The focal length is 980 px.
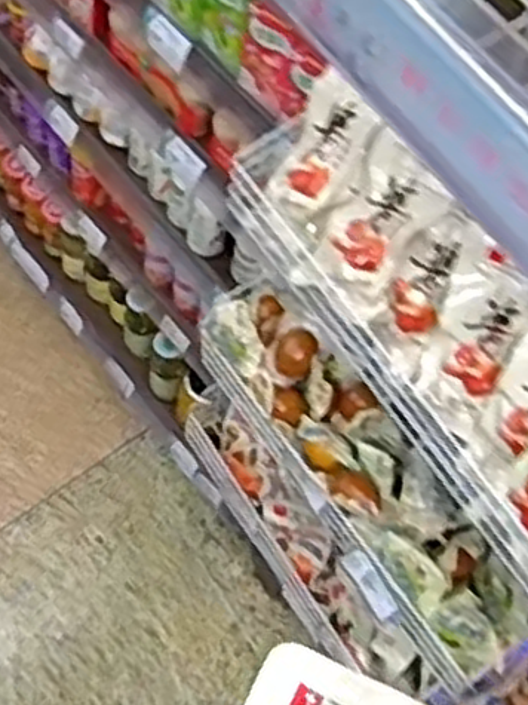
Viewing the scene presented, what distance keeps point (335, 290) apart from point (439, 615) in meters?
0.301

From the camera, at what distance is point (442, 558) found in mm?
840

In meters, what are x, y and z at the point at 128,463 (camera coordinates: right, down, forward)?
(-0.233, 0.187, 1.693)

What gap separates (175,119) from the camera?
1075 millimetres

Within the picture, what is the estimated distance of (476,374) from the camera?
68.2 centimetres

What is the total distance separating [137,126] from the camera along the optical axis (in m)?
1.257

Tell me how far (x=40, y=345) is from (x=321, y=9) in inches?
52.86

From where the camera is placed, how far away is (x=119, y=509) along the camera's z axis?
1.664 metres

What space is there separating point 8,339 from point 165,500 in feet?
1.349

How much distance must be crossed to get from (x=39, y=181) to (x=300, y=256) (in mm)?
968

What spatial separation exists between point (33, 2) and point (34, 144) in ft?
0.906

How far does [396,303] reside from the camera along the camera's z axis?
69.4 centimetres

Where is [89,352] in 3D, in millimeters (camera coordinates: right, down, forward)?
(-315, -2, 1766)

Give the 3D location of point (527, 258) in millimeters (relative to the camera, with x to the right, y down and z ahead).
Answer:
(124, -45, 473)

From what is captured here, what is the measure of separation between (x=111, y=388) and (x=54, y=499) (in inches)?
8.62

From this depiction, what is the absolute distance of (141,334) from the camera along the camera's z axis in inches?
61.83

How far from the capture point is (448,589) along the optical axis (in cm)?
83.5

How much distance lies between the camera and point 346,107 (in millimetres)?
685
